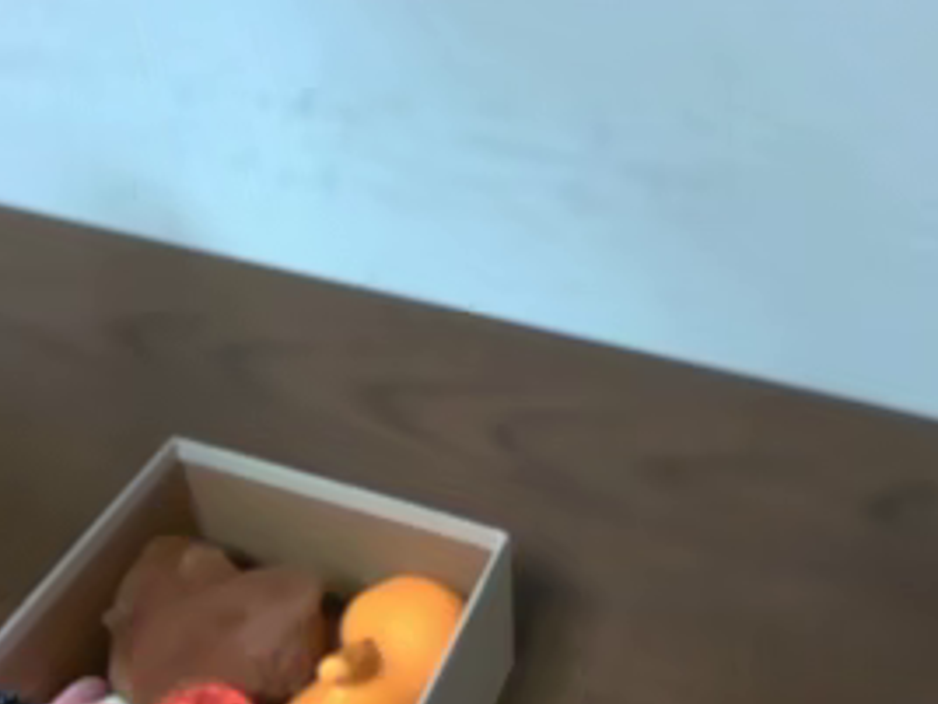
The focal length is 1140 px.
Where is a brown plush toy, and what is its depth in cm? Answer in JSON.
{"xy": [211, 621], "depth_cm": 51.6}
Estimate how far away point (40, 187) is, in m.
0.90
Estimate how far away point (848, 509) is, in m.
0.69
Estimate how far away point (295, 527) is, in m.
0.57
